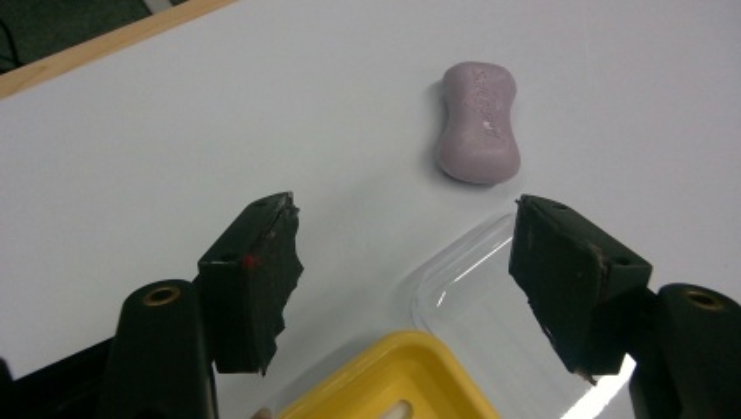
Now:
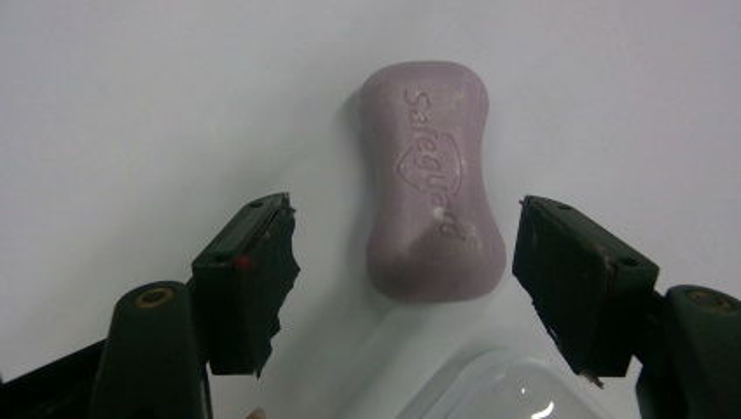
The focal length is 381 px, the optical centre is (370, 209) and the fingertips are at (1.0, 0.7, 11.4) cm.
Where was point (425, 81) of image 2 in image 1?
[484, 67]
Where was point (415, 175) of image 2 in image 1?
[475, 106]
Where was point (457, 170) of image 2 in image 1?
[497, 107]
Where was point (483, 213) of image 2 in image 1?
[509, 134]
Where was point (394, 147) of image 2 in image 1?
[463, 93]
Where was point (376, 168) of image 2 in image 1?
[451, 106]
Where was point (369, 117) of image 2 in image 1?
[448, 85]
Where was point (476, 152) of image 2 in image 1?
[508, 105]
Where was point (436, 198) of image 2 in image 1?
[485, 117]
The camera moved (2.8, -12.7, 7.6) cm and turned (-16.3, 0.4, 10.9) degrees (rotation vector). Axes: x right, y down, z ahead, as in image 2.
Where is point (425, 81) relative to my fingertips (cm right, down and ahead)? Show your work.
In image 1: (484, 67)
Lens distortion: small
Without the rotation = (484, 67) rotated by (16.3, -0.4, -10.9) degrees = (456, -98)
Shift in y = -98 - 81 = -179 px
Pixels from centre = -98 - 209 = -307 px
Depth = (focal length * move down - pixels from centre * move ahead) / shift = (381 * (-12.7) - (-307) * 7.6) / (-179) = (-4838.7 - (-2333.2)) / (-179) = -2505.5 / (-179) = 14.0 cm
Right of the camera = (x - centre x) * depth / focal length = (425 - 370) * 14.0 / 381 = 2.0 cm
Down from the camera = (y - centre y) * depth / focal length = (81 - 209) * 14.0 / 381 = -4.7 cm
From the fingertips = (right, down, depth) - fingertips = (2.0, -4.7, 14.0) - (1.0, 0.7, 11.4) = (1.0, -5.4, 2.6) cm
Between the fingers? no
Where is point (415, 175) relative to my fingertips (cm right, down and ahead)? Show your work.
In image 1: (475, 106)
Lens distortion: small
Without the rotation = (475, 106) rotated by (16.3, -0.4, -10.9) degrees = (451, -44)
Shift in y = -44 - 175 = -219 px
Pixels from centre = -44 - 209 = -253 px
Depth = (focal length * move down - pixels from centre * move ahead) / shift = (381 * (-12.7) - (-253) * 7.6) / (-219) = (-4838.7 - (-1922.8)) / (-219) = -2915.9 / (-219) = 13.3 cm
Right of the camera = (x - centre x) * depth / focal length = (415 - 370) * 13.3 / 381 = 1.6 cm
Down from the camera = (y - centre y) * depth / focal length = (175 - 209) * 13.3 / 381 = -1.2 cm
From the fingertips = (right, down, depth) - fingertips = (1.6, -1.2, 13.3) - (1.0, 0.7, 11.4) = (0.6, -1.9, 1.9) cm
Between the fingers? no
